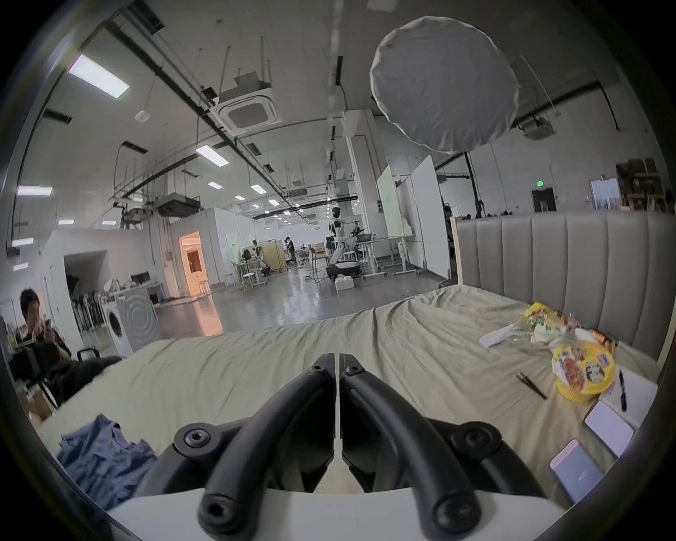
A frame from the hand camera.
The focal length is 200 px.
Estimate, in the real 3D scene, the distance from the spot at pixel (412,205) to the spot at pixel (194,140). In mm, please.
6059 mm
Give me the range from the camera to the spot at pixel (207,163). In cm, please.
532.8 cm
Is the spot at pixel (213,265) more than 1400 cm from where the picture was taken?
No
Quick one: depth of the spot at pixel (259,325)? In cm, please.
258.1 cm
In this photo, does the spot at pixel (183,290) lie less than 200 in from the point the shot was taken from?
No
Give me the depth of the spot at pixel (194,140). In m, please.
3.905 m
